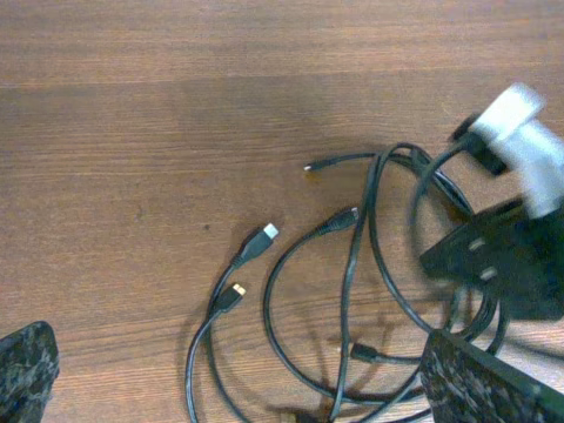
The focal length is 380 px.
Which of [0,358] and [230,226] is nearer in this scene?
[0,358]

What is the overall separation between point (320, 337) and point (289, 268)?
67 mm

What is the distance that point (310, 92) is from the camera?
16.36 inches

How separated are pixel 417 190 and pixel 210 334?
0.244m

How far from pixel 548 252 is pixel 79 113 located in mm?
406

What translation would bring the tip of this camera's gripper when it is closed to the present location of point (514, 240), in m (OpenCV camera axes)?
(0.151, -0.016, 0.151)

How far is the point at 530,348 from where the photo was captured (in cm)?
37.3

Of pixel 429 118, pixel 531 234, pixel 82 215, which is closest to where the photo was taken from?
pixel 531 234

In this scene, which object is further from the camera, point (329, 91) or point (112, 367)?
point (329, 91)

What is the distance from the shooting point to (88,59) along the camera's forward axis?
0.389 meters

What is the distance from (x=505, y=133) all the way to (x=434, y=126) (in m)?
0.182

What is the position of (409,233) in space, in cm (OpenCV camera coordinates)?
(12.4, 2.1, 38.7)

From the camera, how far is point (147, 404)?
1.014 ft

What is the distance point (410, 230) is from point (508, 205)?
0.127m

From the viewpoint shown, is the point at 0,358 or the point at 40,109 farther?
the point at 40,109

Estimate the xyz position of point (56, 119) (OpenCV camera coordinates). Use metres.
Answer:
(-0.227, -0.093, 0.365)

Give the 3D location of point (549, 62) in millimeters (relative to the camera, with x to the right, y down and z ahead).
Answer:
(311, -174, 473)

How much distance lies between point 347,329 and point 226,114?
24.2cm

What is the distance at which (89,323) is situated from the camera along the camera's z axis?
1.045 feet

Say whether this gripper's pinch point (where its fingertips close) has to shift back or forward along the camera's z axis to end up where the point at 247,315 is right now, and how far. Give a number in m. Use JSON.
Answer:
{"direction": "forward", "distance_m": 0.247}

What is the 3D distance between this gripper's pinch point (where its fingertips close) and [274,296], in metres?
0.259

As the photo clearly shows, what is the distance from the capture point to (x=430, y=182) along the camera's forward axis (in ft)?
1.317

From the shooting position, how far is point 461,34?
46.6 cm

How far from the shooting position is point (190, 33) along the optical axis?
0.415 m

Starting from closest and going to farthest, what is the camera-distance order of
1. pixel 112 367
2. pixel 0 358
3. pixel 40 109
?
pixel 0 358
pixel 112 367
pixel 40 109

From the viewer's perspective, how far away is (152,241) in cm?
34.6

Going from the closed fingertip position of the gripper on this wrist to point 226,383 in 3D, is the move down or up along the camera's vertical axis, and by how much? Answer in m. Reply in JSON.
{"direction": "down", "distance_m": 0.114}
